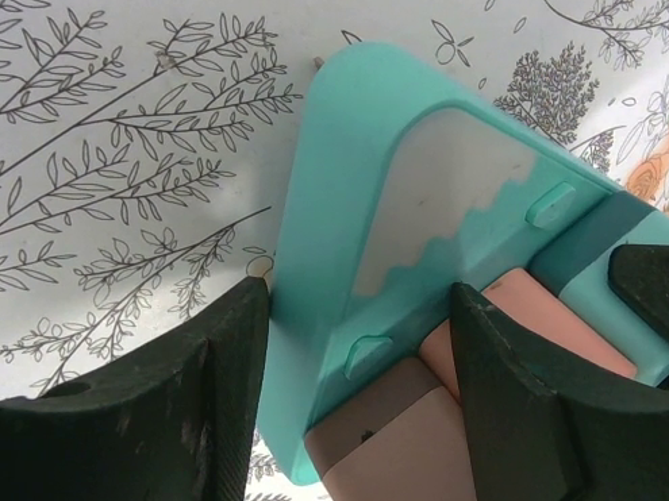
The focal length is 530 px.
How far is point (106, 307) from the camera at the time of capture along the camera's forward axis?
0.145m

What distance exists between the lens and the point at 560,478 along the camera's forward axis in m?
0.065

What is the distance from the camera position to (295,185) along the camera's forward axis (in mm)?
124

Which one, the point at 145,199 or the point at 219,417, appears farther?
the point at 145,199

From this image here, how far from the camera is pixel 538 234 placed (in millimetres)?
149

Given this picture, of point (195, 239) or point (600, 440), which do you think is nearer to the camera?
point (600, 440)

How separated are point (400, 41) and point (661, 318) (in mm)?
101

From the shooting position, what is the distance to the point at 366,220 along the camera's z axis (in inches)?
4.35

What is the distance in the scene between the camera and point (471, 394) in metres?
0.117

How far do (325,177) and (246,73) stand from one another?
39 mm

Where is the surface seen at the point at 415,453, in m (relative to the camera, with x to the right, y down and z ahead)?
(0.020, 0.050, 0.132)

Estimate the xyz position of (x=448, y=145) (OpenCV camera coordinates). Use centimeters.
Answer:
(2.4, -2.2, 10.9)

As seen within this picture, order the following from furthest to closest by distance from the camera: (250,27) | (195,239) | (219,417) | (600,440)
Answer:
1. (195,239)
2. (250,27)
3. (219,417)
4. (600,440)

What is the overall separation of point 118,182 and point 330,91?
0.059 meters

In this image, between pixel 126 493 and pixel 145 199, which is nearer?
pixel 126 493

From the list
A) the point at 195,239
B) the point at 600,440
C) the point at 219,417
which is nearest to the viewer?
the point at 600,440

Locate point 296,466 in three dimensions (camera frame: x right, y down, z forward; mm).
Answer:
(-11, 65, 162)

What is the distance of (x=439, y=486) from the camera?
0.127 m

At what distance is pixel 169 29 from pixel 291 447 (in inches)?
4.65

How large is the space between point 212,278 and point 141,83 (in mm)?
59

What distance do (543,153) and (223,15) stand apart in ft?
0.277

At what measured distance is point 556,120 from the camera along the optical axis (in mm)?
192

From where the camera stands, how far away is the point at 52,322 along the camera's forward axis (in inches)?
5.51
